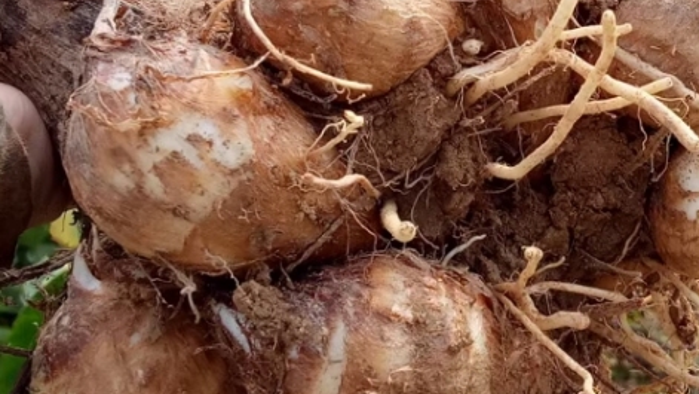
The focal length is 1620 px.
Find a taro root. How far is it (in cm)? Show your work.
Position in the image: (386, 360)
Edges: (223, 336), (555, 378)
Span in the image = √((555 - 223)² + (378 - 336)²) = 335 px
Real span ≈ 9.6 cm
Distance from the camera = focal length × real span / span in the image = 1620 × 9.6 / 335 = 46.4 cm
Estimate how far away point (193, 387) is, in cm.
47.8
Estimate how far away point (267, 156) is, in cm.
46.0
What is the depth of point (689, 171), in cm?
49.5
